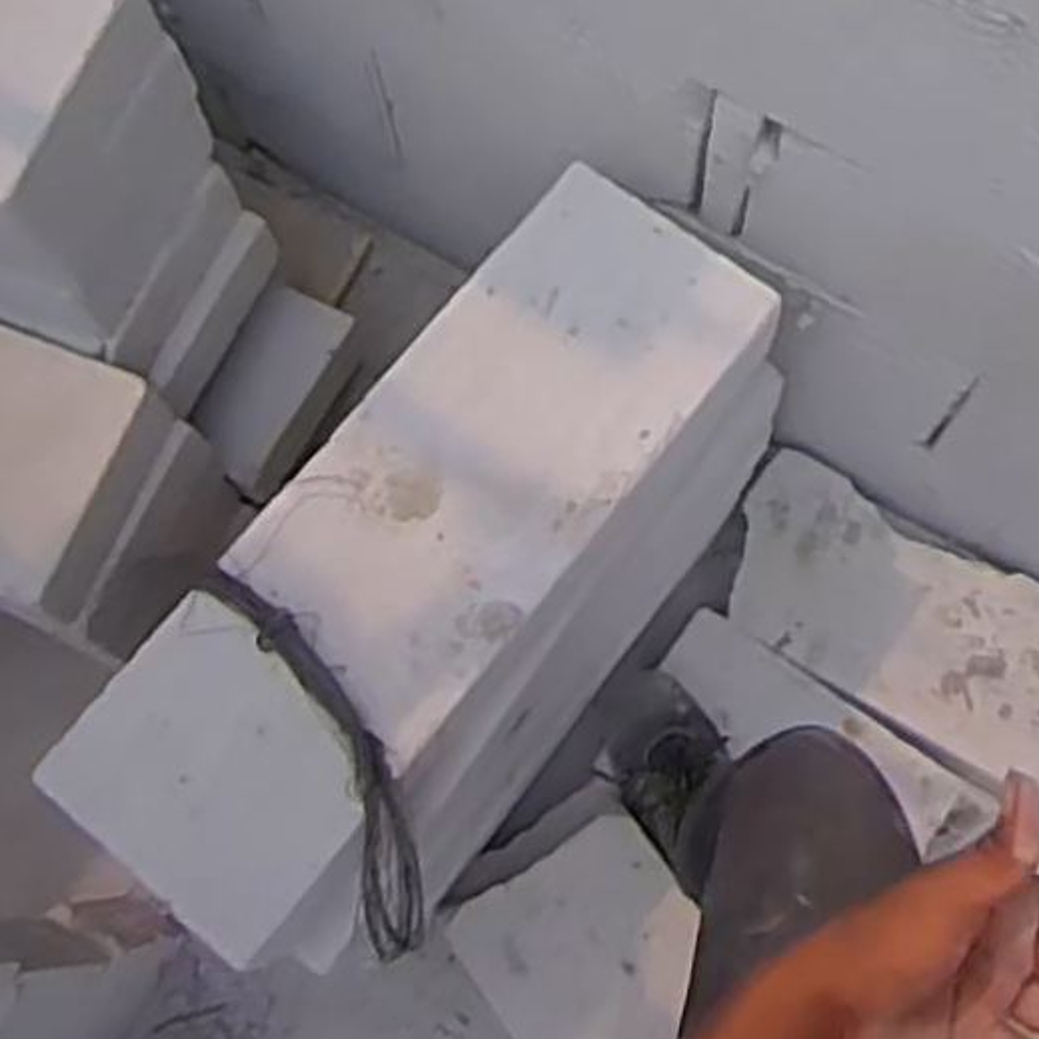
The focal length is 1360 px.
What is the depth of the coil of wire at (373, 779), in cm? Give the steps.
Endpoints: (219, 566), (411, 953)
Actual span ≈ 29.9 cm
Span in the image = √((411 - 219)² + (953 - 566)²) = 432 px
Distance from the camera = focal length × actual span / span in the image = 1360 × 29.9 / 432 = 94.1 cm
